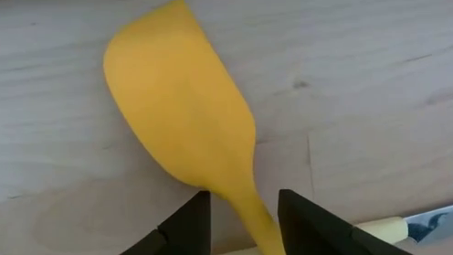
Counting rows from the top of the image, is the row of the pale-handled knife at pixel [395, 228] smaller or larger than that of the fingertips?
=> Larger
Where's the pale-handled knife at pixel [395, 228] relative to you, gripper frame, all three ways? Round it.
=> Right by 7 centimetres, down by 2 centimetres, forward by 2 centimetres
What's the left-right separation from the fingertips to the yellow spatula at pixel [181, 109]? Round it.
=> Left by 2 centimetres
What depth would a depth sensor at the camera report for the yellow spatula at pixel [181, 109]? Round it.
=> 10 centimetres
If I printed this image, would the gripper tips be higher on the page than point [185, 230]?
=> Yes
